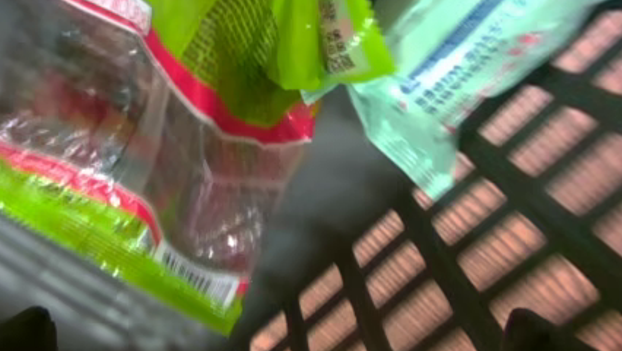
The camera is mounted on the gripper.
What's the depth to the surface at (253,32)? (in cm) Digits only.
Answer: 16
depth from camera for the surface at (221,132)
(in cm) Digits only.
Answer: 16
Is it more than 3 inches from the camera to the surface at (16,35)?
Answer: yes
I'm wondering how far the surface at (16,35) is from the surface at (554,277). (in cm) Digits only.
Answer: 21
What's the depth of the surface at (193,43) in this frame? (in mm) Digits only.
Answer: 148
